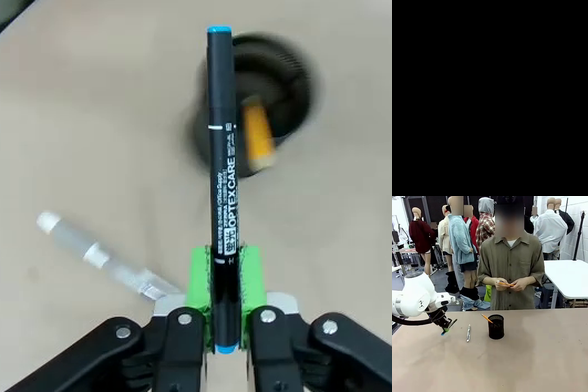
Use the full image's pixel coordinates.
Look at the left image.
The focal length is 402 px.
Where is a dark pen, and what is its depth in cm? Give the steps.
Location: (222, 161)
Edge pixels: (219, 26), (227, 352)
Size in pixels = sqrt((227 - 219)^2 + (352 - 26)^2) = 326 px
True size ≈ 11.7 cm
Depth = focal length * true size / size in pixels = 402 * 11.7 / 326 = 14.4 cm
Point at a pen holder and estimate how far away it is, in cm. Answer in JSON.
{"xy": [275, 93], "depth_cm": 28.6}
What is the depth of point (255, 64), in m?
0.286
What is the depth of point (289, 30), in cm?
40.1
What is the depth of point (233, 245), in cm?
13.5
